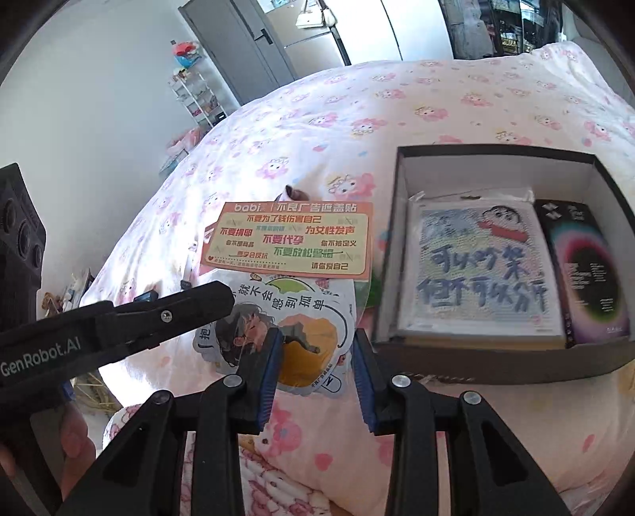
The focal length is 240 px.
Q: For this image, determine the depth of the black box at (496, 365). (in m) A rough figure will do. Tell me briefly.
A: I'd estimate 0.13 m.
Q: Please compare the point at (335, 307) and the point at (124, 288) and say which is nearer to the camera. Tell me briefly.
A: the point at (335, 307)
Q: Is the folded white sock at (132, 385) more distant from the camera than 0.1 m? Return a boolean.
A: There isn't a folded white sock in this view.
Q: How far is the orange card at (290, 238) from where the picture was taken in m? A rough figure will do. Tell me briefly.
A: Somewhere near 0.15 m.
